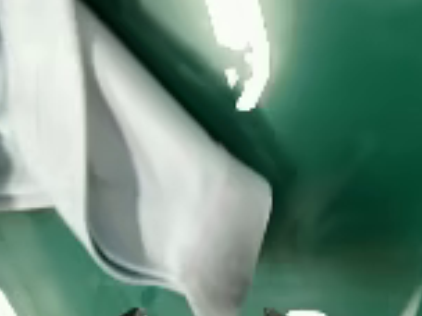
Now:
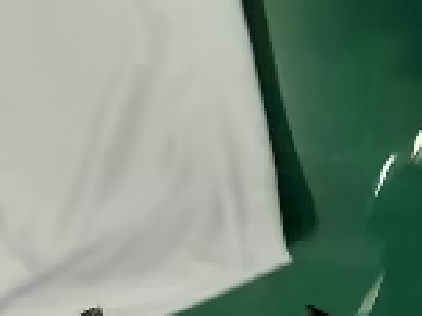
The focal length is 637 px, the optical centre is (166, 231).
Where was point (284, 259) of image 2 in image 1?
moved
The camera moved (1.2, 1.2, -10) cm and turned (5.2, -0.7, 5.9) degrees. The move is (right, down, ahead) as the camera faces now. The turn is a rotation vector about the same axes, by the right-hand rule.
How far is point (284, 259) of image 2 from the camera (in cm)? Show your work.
Same point in image 1: it moved, so can't triangulate
Estimated depth ≈ 27.6 cm
